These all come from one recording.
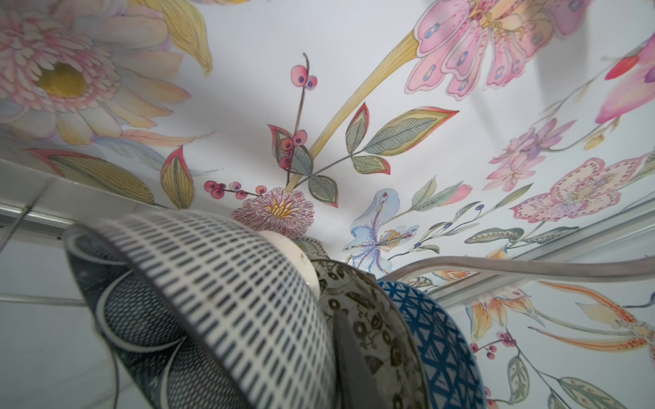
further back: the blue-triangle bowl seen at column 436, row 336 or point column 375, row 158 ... point column 375, row 158
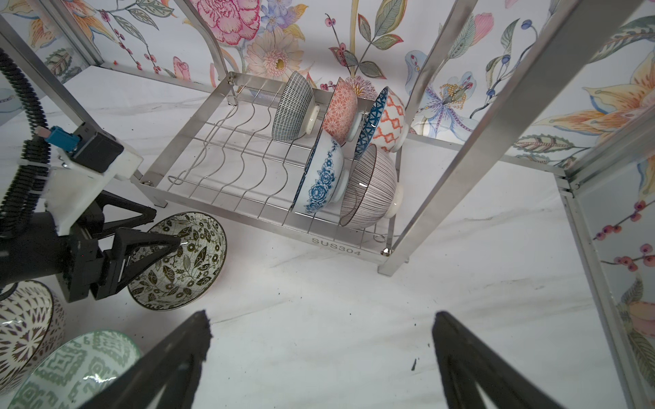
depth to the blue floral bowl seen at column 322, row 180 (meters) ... 0.276
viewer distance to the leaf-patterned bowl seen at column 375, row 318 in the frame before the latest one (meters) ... 0.146
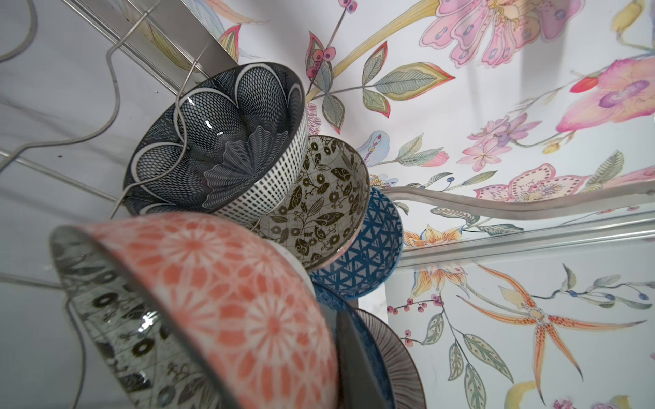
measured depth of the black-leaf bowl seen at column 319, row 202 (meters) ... 0.227
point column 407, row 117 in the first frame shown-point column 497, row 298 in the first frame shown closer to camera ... point column 407, row 117 in the first frame shown
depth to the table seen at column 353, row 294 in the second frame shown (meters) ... 0.321
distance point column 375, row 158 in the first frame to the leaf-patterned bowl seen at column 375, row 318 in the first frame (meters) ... 0.136
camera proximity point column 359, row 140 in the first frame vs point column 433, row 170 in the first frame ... point column 359, row 140 in the first frame
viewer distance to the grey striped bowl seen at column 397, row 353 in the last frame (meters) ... 0.172
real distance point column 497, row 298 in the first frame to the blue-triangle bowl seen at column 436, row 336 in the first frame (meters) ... 0.443
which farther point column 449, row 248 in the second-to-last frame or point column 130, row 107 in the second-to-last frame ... point column 130, row 107 in the second-to-last frame
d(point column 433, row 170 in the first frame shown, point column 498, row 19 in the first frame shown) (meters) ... 0.132
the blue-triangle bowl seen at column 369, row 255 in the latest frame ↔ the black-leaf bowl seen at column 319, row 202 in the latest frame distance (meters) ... 0.066
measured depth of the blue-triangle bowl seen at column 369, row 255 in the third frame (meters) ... 0.210
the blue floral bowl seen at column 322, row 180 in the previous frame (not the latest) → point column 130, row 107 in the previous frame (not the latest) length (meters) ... 0.522
